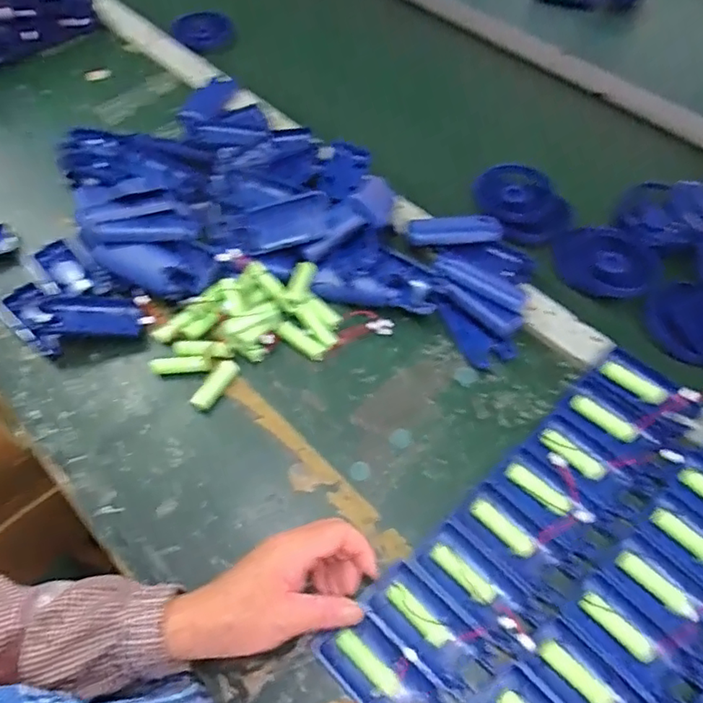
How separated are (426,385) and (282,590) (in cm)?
22.3

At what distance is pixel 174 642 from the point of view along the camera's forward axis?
353mm

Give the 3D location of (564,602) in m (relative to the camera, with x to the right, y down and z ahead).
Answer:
(0.154, 0.181, 0.410)

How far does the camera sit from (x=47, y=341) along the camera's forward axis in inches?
20.27

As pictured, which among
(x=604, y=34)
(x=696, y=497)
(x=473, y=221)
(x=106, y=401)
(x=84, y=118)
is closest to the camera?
(x=696, y=497)

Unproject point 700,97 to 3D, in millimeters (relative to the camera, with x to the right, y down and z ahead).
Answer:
(563, -409, 916)

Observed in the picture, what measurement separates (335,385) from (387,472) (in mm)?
91

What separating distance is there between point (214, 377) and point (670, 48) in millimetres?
898

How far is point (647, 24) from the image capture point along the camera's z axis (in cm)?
89.6

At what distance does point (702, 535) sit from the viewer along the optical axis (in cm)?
42.9

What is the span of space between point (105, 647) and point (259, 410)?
0.709 feet

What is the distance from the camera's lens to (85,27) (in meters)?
0.81

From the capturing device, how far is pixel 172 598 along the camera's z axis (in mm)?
374

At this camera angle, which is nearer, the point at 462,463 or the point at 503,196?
the point at 462,463

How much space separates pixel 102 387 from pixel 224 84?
1.457 feet

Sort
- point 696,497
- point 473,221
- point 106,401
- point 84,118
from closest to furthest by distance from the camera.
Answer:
point 696,497
point 106,401
point 473,221
point 84,118

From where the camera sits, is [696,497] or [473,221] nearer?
[696,497]

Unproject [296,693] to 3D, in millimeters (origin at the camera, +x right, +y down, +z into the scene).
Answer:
(-38, 236, 392)

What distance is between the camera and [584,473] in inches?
17.98

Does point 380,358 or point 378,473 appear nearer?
point 378,473

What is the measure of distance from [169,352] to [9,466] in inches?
6.43

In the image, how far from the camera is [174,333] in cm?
53.6

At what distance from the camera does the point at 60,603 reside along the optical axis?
0.36 m
